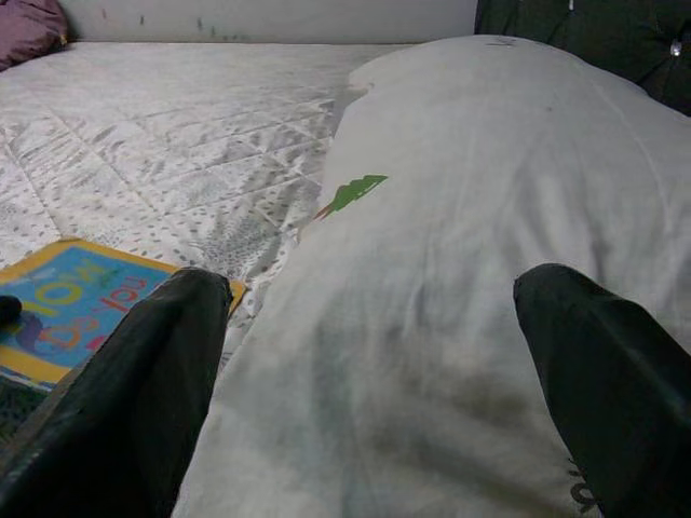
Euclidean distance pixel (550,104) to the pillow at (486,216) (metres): 0.120
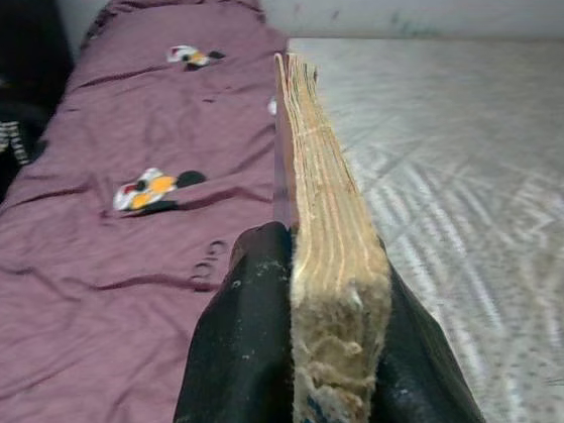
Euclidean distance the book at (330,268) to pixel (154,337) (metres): 0.428
